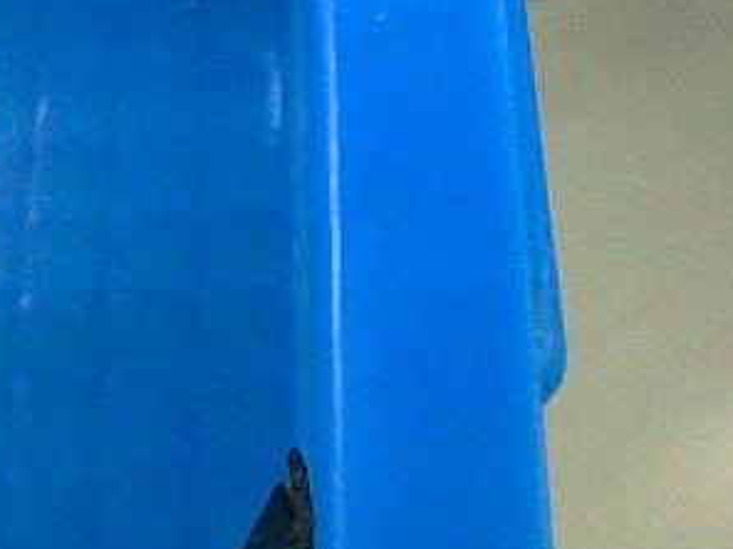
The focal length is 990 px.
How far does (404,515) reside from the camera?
0.221 feet

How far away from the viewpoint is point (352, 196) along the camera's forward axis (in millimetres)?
71

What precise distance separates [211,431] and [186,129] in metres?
0.076

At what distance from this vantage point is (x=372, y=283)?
0.228ft

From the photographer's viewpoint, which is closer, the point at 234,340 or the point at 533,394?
the point at 533,394

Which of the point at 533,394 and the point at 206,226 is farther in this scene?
the point at 206,226

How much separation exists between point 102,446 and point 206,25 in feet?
0.364

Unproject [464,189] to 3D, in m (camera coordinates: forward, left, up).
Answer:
(0.072, -0.007, 0.006)

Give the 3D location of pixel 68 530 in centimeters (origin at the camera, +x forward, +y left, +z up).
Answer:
(21.1, 6.5, -5.6)

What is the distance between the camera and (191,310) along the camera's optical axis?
0.753 feet

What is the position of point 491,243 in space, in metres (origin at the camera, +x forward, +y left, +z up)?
(0.071, -0.009, 0.002)

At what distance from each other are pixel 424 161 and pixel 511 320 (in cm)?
1.3

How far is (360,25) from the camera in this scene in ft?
0.249

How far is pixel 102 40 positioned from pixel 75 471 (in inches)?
4.39

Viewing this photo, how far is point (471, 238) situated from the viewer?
71mm

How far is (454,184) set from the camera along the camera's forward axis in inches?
2.83

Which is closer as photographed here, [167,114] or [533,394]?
[533,394]

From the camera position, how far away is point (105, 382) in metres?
0.223

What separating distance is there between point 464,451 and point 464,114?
2.5 centimetres

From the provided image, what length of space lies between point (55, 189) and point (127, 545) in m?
0.088

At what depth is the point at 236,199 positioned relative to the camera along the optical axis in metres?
0.239
